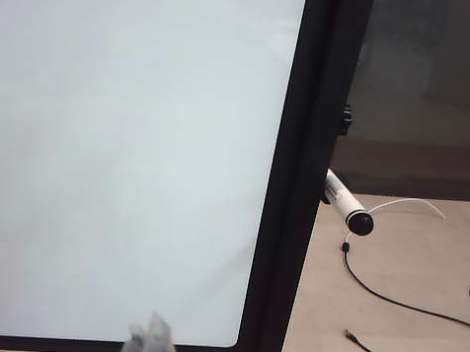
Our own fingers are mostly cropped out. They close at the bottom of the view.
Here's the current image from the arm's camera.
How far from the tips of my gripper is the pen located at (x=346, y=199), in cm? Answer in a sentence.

The gap between the jaw tips and the pen located at (x=346, y=199) is about 22.6 centimetres.

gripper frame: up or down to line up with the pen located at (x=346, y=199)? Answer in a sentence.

To aim directly at the pen located at (x=346, y=199), the end effector must shift, in its own frame, down.

